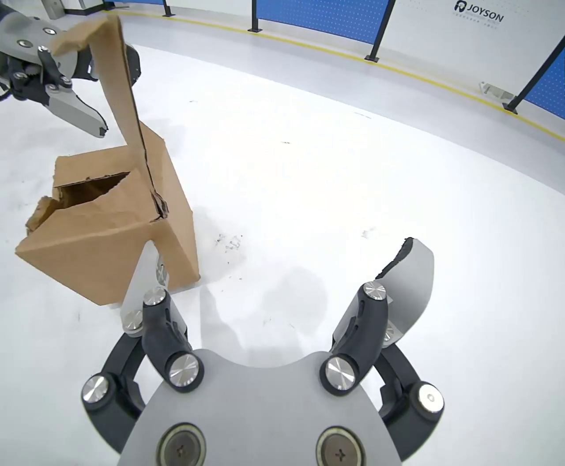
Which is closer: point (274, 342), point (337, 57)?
Point (274, 342).
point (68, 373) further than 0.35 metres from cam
No.
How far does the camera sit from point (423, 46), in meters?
The depth is 1.698 metres.
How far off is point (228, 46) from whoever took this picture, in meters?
Its depth is about 1.982 metres.
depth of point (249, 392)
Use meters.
About 0.058 metres from the camera.
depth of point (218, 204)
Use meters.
0.231 metres, roughly.
